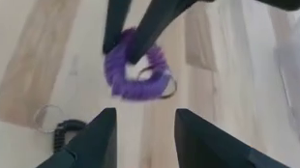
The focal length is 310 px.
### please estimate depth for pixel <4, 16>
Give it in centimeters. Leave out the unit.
29.8

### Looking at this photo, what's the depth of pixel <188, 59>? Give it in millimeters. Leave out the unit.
355

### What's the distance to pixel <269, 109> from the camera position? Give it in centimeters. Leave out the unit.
35.8

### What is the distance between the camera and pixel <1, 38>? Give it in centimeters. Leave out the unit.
28.4

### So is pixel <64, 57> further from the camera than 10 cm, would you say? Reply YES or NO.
YES

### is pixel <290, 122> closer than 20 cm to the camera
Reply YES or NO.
NO

